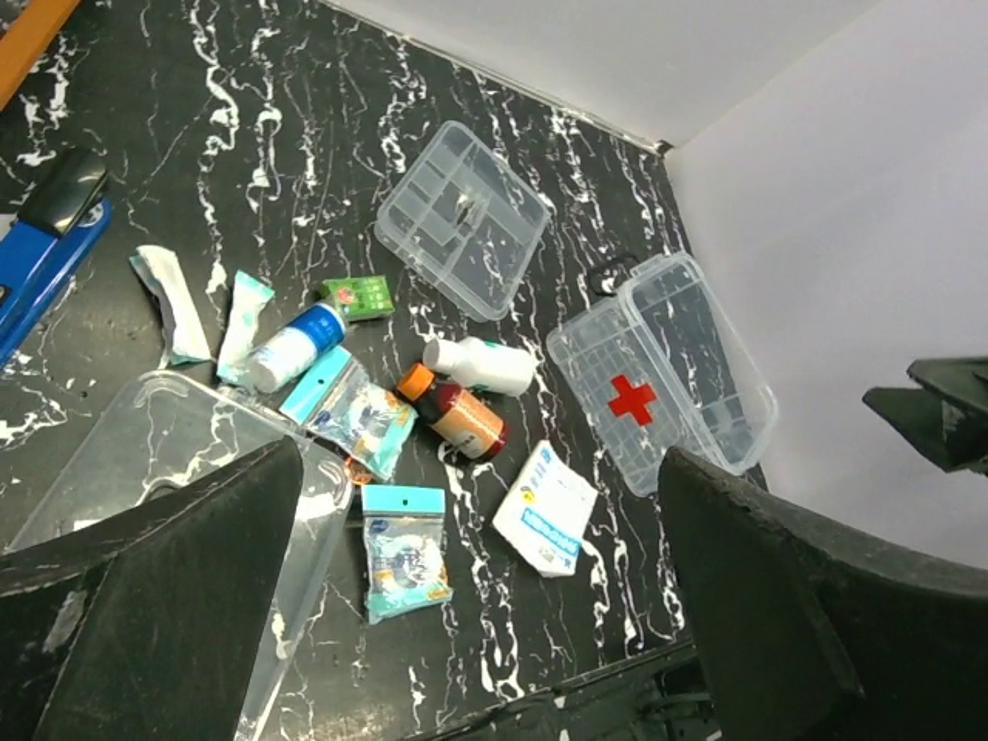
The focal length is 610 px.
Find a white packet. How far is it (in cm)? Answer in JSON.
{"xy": [156, 266], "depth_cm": 41.7}
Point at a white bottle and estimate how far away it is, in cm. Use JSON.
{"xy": [482, 366], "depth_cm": 53.4}
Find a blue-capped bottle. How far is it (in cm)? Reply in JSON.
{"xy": [317, 331], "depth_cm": 45.2}
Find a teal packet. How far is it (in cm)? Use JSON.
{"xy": [403, 516], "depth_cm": 46.5}
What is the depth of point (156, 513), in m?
0.094
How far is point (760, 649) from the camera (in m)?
0.092
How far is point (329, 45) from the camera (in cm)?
62.2
